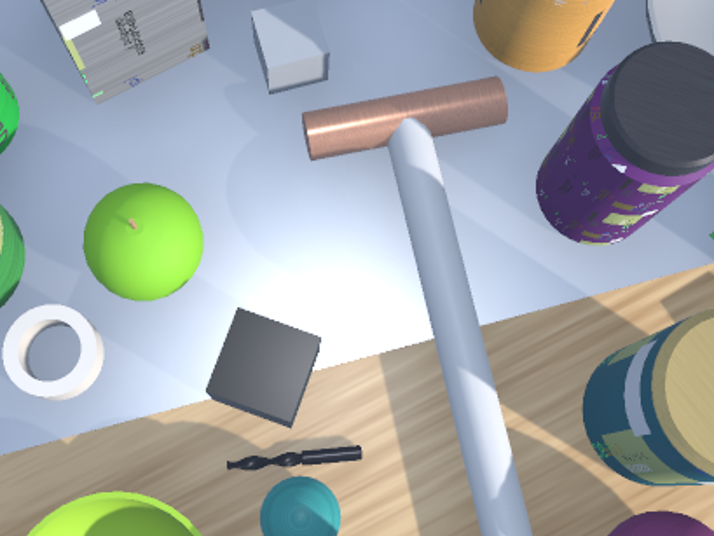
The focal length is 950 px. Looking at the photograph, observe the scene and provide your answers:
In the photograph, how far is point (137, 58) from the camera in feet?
1.669

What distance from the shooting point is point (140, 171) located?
0.524 metres

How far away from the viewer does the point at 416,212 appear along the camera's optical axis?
50.4cm

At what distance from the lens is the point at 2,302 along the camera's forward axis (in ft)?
1.637

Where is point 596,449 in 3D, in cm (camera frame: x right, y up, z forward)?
(12.3, -9.4, 49.6)

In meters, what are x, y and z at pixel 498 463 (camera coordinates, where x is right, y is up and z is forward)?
(0.070, -0.097, 0.473)

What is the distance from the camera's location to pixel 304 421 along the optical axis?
49.8 cm

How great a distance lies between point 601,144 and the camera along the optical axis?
1.402ft

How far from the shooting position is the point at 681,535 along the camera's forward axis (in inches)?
17.28

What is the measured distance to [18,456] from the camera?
48.5cm

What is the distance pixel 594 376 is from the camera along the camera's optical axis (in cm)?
50.0
